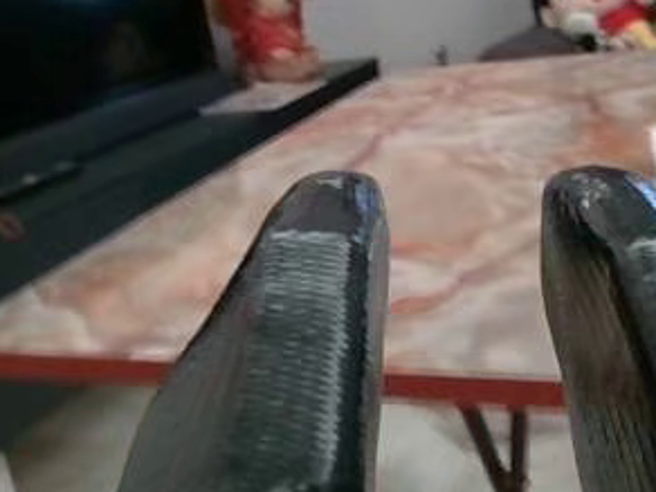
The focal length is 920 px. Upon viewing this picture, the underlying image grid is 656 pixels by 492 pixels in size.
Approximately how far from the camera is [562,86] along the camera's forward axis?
3.354ft

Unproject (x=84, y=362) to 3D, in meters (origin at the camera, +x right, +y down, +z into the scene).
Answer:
(-0.142, 0.066, 0.559)

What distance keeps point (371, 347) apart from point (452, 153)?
0.774 metres

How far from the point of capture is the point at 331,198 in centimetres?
8.7

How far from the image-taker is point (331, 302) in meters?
0.069

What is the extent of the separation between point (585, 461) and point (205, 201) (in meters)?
0.758

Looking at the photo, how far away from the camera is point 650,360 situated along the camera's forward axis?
6.4 cm

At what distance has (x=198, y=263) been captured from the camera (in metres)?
0.678

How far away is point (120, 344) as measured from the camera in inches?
22.31

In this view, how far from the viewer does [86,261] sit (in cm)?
73.2

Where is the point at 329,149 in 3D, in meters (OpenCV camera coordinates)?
(0.001, -0.100, 0.931)

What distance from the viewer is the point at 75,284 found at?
0.684m

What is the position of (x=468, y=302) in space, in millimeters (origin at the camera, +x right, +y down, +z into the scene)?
(81, 31, 529)

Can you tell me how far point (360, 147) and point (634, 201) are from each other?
84.2cm

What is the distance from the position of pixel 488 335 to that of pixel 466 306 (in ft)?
0.131

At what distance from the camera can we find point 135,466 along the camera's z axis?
0.213ft

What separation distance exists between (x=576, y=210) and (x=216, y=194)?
777mm

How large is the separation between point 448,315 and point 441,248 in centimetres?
10.5
